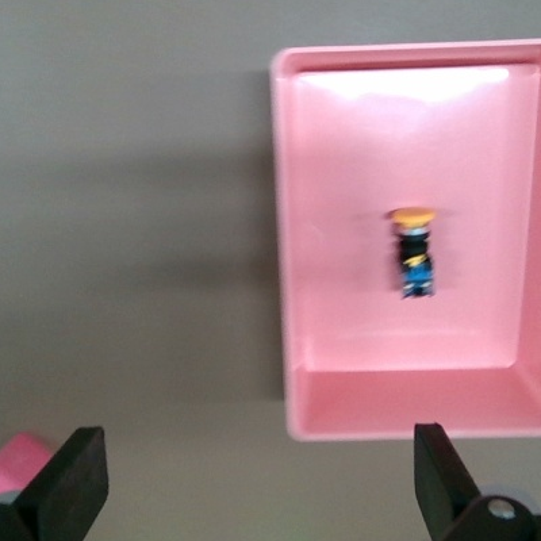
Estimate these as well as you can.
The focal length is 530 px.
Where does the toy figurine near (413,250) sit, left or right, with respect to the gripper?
Right
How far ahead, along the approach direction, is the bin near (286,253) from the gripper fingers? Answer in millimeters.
~264 mm
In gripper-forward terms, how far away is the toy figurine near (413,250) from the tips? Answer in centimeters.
~31.7 cm
